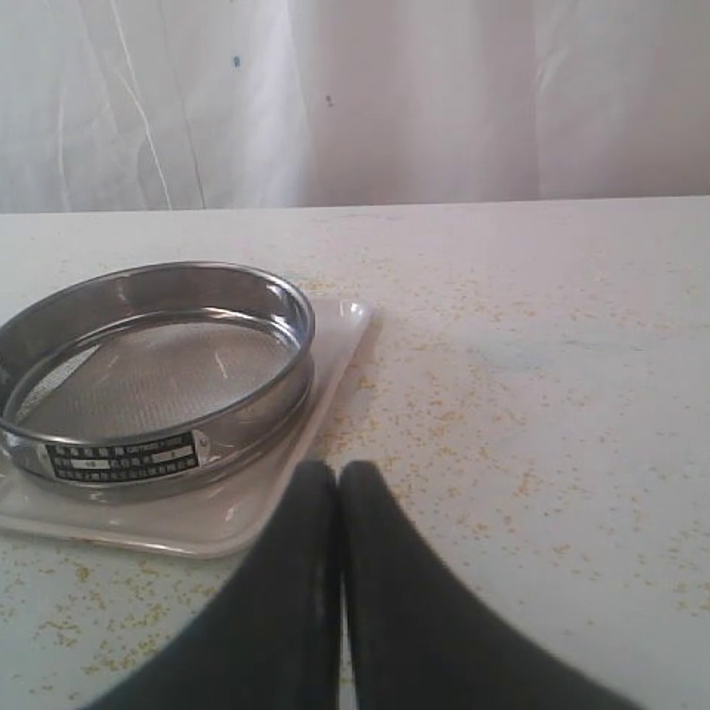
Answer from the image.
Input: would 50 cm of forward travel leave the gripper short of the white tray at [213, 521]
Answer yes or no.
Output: No.
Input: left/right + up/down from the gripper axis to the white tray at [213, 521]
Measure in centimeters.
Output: Shift 5.5 cm to the left and 15.3 cm down.
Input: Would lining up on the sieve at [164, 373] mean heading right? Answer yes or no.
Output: No.
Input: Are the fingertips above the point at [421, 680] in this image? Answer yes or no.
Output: Yes.
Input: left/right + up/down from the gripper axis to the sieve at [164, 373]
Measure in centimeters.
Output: The in-plane displacement from the gripper axis to the sieve at [164, 373] amounts to 10.6 cm to the left and 13.2 cm down.
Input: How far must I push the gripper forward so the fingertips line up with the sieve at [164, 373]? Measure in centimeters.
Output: 35.8 cm or so.
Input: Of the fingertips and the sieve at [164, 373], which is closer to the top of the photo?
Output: The sieve at [164, 373] is closer to the top edge than the fingertips.
